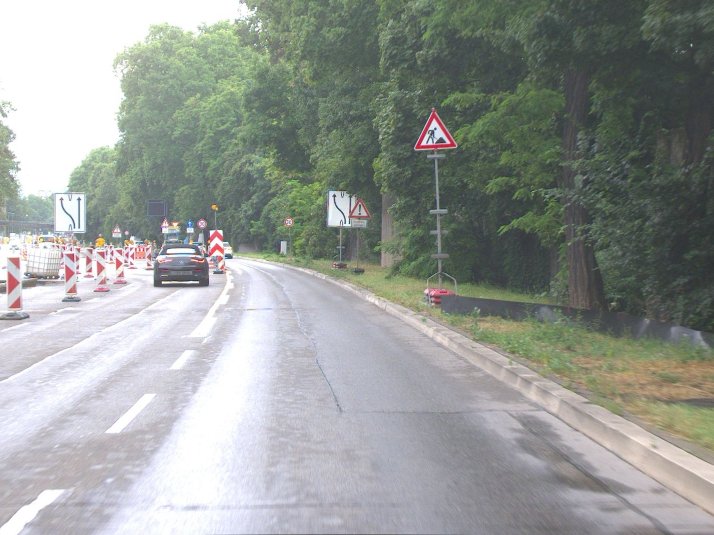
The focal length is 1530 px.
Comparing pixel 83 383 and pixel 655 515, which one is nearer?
pixel 655 515

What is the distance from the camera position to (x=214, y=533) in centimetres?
804

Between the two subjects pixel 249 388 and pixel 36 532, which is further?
pixel 249 388

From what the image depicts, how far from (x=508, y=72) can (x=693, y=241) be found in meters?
14.2

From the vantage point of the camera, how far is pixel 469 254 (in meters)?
45.3

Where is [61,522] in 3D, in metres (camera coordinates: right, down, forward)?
(-1.60, 1.37, 8.26)

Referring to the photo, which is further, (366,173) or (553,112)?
(366,173)

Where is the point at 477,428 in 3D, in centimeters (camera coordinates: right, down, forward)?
(100, 133, 1273)

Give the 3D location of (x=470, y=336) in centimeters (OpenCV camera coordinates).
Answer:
(157, 95, 2120)

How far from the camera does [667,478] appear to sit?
32.4 ft

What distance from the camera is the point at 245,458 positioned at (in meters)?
11.0

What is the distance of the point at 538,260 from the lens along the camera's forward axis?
44469mm

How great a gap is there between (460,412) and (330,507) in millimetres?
5140

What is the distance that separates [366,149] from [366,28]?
1389 cm

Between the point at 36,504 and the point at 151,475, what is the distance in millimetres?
1255

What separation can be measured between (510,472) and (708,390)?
14.3 ft

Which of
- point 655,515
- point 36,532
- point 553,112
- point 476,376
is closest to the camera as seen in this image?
point 36,532

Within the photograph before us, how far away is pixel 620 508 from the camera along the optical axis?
29.2ft

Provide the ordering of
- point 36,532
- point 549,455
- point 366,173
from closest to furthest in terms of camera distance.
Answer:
point 36,532, point 549,455, point 366,173

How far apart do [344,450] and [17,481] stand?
2621 millimetres

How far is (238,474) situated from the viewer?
1021 cm

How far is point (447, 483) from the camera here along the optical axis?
9858mm

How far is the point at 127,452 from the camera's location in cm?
1121
